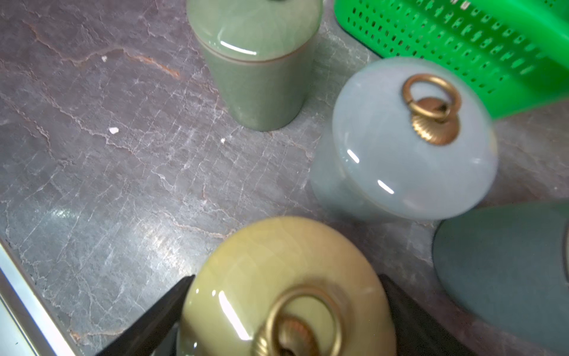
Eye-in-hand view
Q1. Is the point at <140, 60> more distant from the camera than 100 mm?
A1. yes

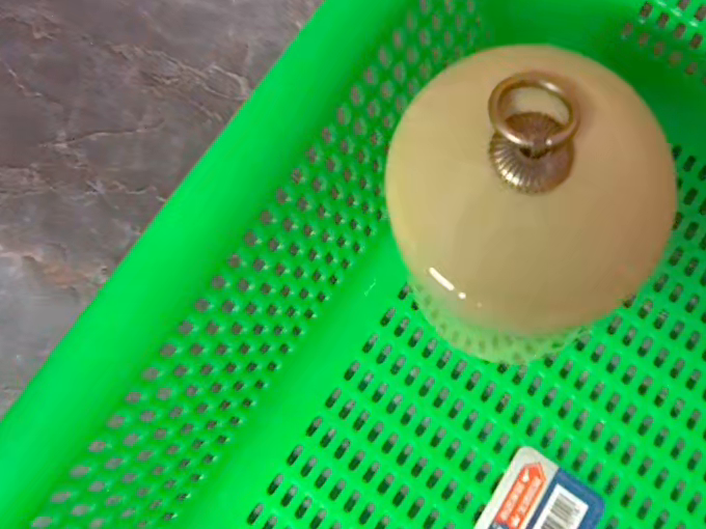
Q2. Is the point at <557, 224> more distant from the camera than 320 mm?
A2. no

